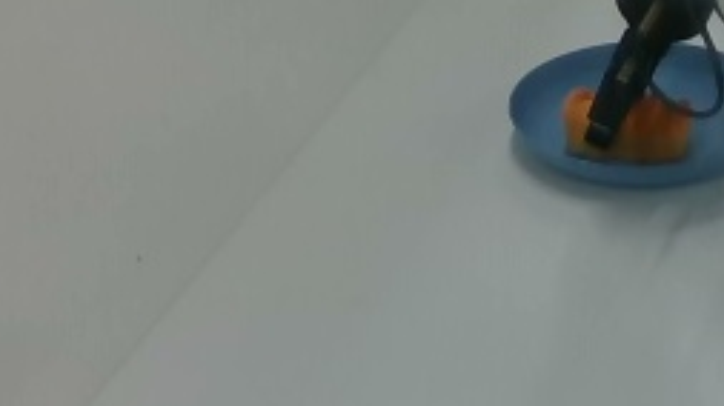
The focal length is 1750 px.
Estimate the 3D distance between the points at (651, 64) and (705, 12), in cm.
6.5
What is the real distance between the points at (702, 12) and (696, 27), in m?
0.016
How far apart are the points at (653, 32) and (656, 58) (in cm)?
4.0
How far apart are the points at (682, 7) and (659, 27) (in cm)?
2.6
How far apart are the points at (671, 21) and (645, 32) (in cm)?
2.3
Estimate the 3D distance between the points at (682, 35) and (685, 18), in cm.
1.9
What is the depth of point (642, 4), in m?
1.300
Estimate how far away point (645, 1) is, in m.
1.297
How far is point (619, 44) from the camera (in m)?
1.354
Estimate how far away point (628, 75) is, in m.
1.318
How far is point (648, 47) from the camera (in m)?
1.324
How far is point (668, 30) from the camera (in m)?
1.309
